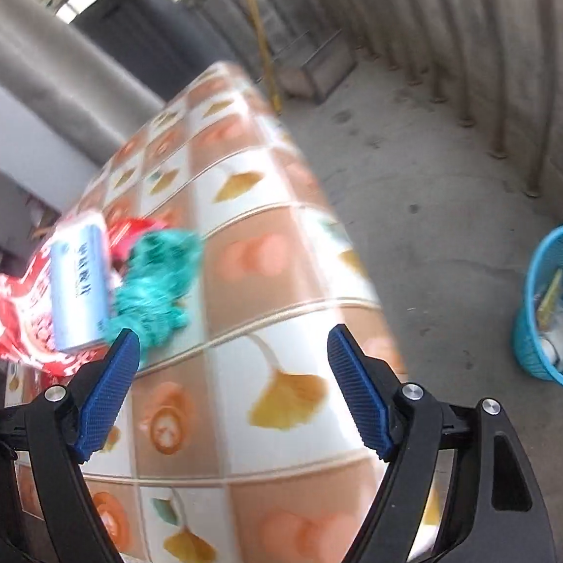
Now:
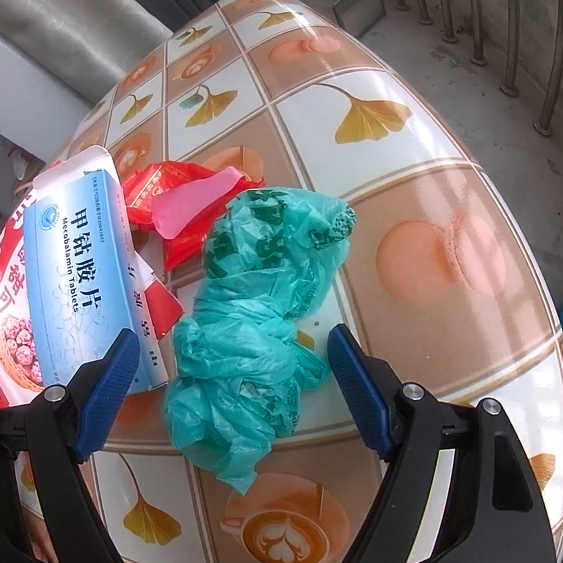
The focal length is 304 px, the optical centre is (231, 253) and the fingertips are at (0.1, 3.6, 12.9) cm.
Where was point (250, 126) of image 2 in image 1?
[179, 194]
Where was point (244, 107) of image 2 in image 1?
[179, 181]
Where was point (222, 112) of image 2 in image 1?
[169, 185]
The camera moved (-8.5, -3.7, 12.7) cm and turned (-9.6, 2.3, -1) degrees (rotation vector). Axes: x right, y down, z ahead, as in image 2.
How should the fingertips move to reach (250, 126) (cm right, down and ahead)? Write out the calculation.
Same point in image 1: (179, 194)
Lens distortion: small
Corrected for the turn = (179, 194) rotated by (9.6, -2.3, 1) degrees = (165, 137)
Shift in x = 165 - 250 = -85 px
Pixels from centre = 165 - 231 = -66 px
Depth = (focal length · move right - pixels from centre · move ahead) / shift = (304 · (-8.5) - (-66) · 12.7) / (-85) = (-2584 - (-838.2)) / (-85) = -1745.8 / (-85) = 20.5 cm
Right of the camera ≈ 1.3 cm
Down from the camera ≈ -9.1 cm
From the fingertips = (right, down, depth) - fingertips = (1.3, -9.1, 20.5) - (0.1, 3.6, 12.9) = (1.2, -12.7, 7.6) cm
Between the fingers? no
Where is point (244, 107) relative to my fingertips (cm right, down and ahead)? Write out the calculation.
Same point in image 1: (179, 181)
Lens distortion: significant, but it mostly cancels in the depth
Corrected for the turn = (179, 181) rotated by (9.6, -2.3, 1) degrees = (165, 123)
Shift in x = 165 - 244 = -79 px
Pixels from centre = 165 - 231 = -66 px
Depth = (focal length · move right - pixels from centre · move ahead) / shift = (304 · (-8.5) - (-66) · 12.7) / (-79) = (-2584 - (-838.2)) / (-79) = -1745.8 / (-79) = 22.1 cm
Right of the camera ≈ 1.0 cm
Down from the camera ≈ -11.6 cm
From the fingertips = (right, down, depth) - fingertips = (1.0, -11.6, 22.1) - (0.1, 3.6, 12.9) = (0.9, -15.2, 9.2) cm
Between the fingers? no
